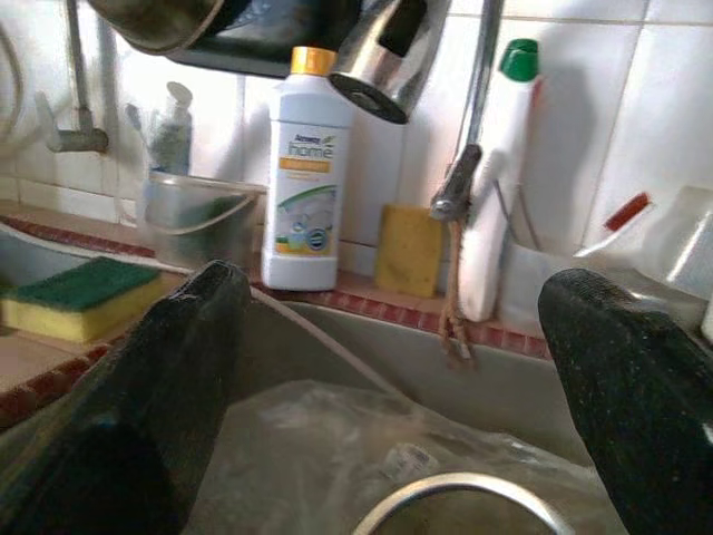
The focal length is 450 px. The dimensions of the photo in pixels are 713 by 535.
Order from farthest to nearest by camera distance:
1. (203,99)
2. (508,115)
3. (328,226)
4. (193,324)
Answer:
(203,99), (328,226), (508,115), (193,324)

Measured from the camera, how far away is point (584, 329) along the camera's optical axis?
0.083 m

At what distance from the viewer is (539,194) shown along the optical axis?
1.397 feet

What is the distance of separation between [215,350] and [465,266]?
352 millimetres

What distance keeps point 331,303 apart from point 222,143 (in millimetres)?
239

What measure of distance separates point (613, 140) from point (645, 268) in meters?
0.115

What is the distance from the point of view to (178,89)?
44.3 cm

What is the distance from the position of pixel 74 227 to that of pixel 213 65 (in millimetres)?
279

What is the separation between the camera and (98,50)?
1.797 ft

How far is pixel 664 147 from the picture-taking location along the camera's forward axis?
15.11 inches

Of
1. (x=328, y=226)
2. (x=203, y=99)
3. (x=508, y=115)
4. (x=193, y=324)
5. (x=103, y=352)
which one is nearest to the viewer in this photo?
(x=193, y=324)

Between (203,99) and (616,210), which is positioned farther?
(203,99)

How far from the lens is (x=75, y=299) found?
12.94 inches

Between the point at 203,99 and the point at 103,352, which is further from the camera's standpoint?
the point at 203,99

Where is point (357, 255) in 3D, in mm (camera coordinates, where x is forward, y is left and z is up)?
(495, -2, 5)

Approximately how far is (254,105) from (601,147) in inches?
13.94

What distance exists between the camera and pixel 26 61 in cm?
58.8

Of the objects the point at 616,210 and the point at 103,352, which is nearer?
the point at 103,352

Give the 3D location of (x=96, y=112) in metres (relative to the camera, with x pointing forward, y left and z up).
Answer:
(0.564, 0.324, 0.186)

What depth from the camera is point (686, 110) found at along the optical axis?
14.69 inches

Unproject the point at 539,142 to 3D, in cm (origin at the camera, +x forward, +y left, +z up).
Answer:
(41.3, -17.0, 10.9)

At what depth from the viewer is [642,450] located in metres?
0.067

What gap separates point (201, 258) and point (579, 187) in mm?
362
